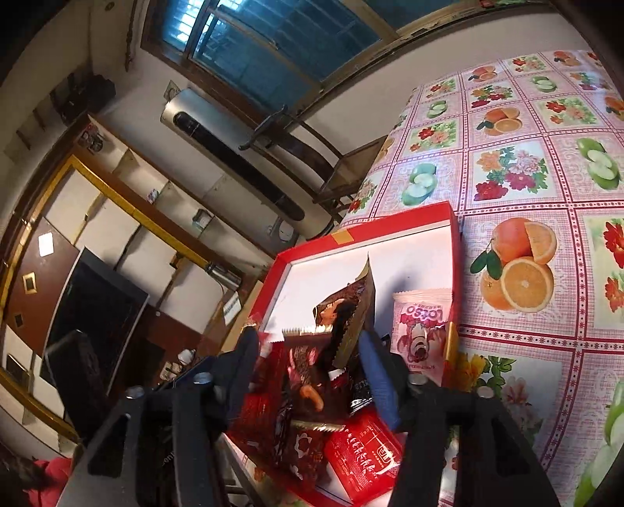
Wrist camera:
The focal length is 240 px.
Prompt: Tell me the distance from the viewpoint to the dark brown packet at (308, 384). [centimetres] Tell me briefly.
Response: The camera is 14.0 cm from the dark brown packet at (308, 384).

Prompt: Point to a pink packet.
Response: (421, 332)

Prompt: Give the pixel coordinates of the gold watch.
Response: I can't find the gold watch in this picture.

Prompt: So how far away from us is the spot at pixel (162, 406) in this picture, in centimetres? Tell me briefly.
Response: The depth is 6.3 cm.

